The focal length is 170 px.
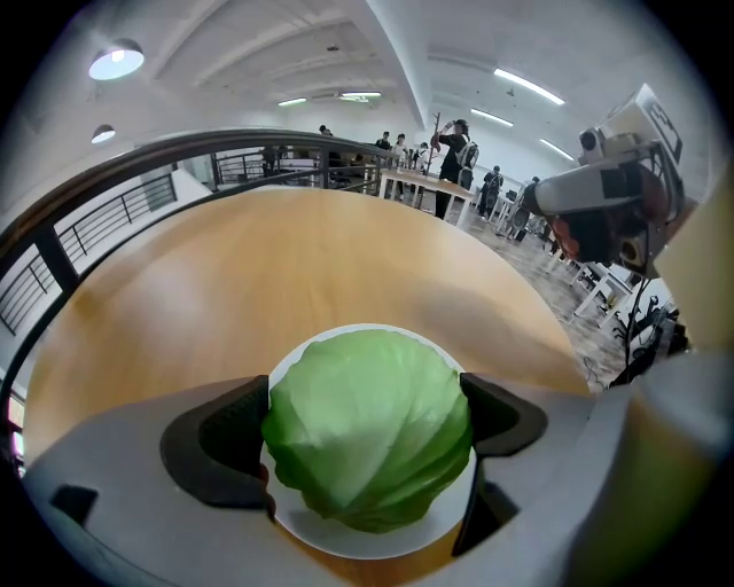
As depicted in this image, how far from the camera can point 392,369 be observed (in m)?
0.080

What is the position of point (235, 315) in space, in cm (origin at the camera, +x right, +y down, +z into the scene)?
(-11.6, 2.1, 13.2)

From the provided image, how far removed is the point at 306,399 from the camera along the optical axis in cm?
6.3

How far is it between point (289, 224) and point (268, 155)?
4.986 m

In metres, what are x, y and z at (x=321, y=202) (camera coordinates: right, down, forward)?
(-0.114, -0.227, 0.405)

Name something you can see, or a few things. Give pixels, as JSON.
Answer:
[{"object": "cabbage", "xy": [367, 430]}]

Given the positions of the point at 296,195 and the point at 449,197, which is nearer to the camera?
the point at 296,195

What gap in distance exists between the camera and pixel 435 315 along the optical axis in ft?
0.540

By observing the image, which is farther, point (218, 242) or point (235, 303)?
point (218, 242)

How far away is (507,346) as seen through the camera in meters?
0.144

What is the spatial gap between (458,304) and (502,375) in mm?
87

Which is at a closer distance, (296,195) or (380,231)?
(380,231)

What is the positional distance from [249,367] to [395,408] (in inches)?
3.96

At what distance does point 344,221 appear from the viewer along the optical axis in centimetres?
31.5

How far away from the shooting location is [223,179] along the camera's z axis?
3.850 m

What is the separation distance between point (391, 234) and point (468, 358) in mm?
234

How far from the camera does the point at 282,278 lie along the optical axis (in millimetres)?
176

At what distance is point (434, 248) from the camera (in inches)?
11.13
